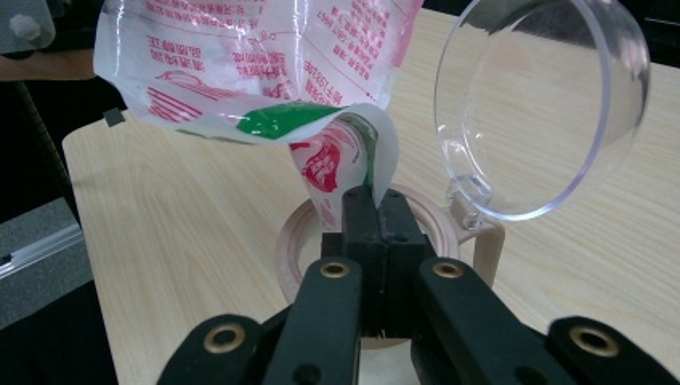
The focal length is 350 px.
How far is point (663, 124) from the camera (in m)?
0.326
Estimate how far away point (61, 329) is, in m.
0.325
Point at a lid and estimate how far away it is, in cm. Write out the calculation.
Pixel: (544, 72)
Edge pixels: (435, 109), (643, 109)
Size in the image = 643 - 435 = 208 px
Physical size ≈ 7.6 cm
Depth = focal length · physical size / size in the image = 350 · 7.6 / 208 = 12.8 cm
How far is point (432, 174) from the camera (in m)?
0.313
